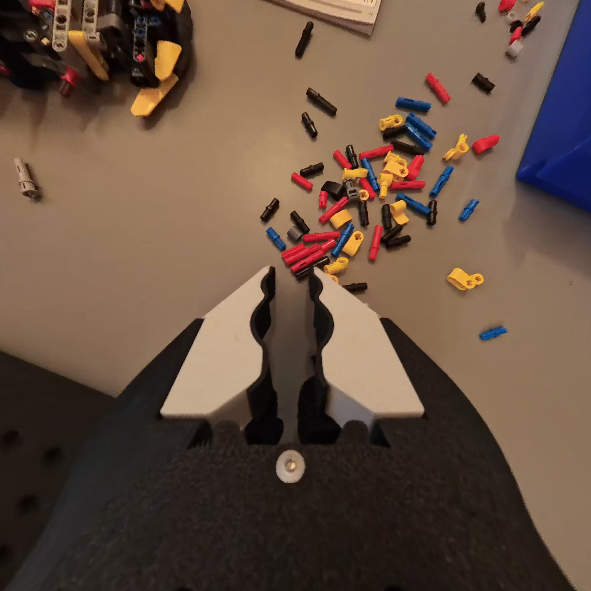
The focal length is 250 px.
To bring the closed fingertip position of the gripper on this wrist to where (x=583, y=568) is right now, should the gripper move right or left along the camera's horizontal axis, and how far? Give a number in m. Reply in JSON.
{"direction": "right", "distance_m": 0.181}

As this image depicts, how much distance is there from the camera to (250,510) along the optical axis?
0.143 ft

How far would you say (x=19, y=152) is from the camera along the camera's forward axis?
0.155 meters

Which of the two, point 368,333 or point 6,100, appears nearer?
point 368,333

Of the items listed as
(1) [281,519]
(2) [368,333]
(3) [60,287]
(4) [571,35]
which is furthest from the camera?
(4) [571,35]

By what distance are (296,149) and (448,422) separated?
174 millimetres

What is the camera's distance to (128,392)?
0.068 metres

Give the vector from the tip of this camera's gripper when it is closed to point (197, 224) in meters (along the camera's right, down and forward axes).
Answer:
(-0.062, -0.030, 0.007)

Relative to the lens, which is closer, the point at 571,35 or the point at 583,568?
the point at 583,568

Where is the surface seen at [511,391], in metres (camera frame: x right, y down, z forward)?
(0.142, 0.063, 0.163)

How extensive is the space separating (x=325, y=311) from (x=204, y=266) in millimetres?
94

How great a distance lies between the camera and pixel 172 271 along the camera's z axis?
0.509 feet

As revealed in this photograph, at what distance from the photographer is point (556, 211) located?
0.179 meters

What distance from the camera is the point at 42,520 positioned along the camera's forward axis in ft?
0.390

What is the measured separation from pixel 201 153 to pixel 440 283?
182mm

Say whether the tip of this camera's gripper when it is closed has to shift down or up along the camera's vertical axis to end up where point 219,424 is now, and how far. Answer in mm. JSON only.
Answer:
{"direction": "down", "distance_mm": 46}

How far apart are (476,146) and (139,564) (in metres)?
0.251

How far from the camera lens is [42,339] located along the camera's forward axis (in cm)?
14.5

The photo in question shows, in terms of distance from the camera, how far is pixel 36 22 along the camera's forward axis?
14.8 centimetres

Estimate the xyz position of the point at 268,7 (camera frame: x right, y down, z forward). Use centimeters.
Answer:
(-1.9, -20.6, 17.8)

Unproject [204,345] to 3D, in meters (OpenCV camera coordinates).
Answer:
(-0.030, 0.017, 0.083)

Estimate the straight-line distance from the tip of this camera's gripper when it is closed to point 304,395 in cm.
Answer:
7.7

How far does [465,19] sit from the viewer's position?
0.189 meters

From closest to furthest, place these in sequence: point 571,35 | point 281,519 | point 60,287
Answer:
point 281,519 < point 60,287 < point 571,35

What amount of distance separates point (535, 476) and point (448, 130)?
9.41 inches

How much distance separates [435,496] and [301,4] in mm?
279

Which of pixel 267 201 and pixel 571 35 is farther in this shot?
pixel 571 35
